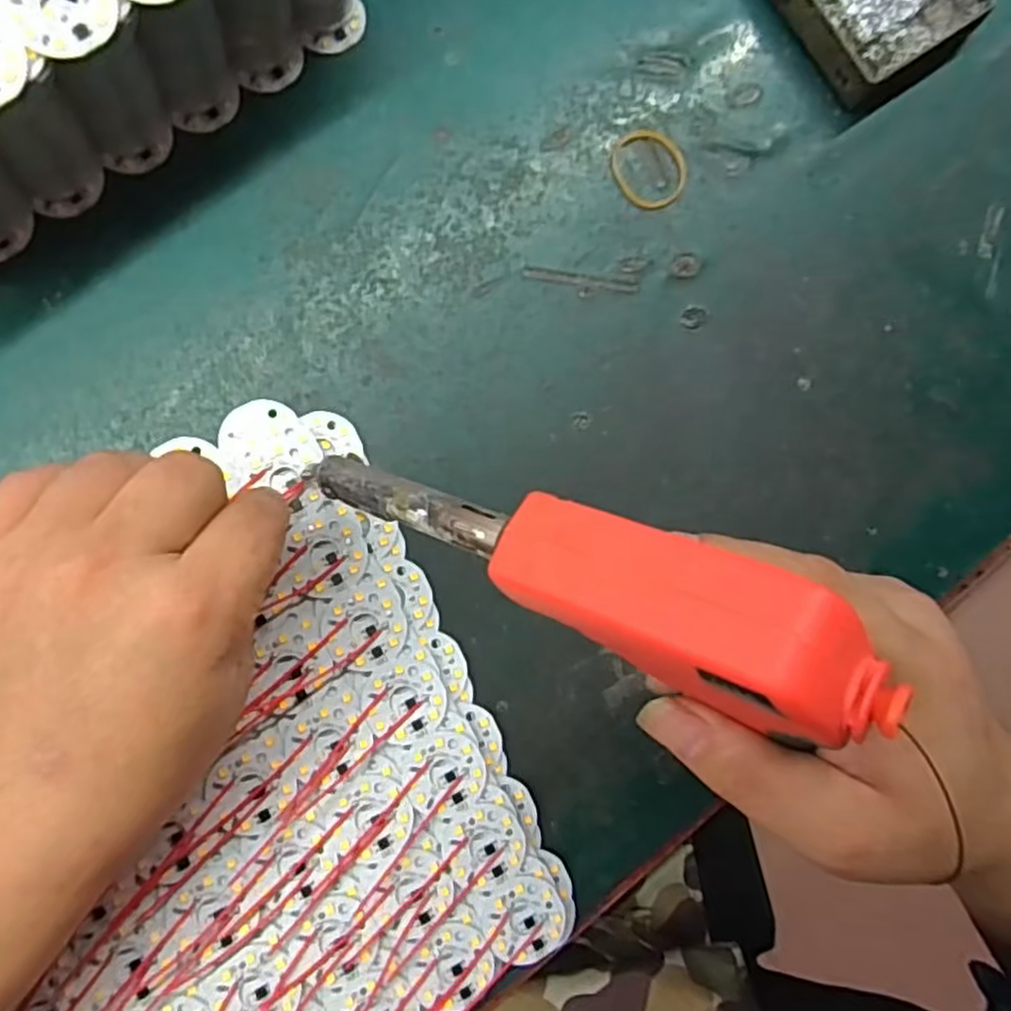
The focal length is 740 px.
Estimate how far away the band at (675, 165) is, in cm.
31.5
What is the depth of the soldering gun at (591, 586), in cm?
19.8
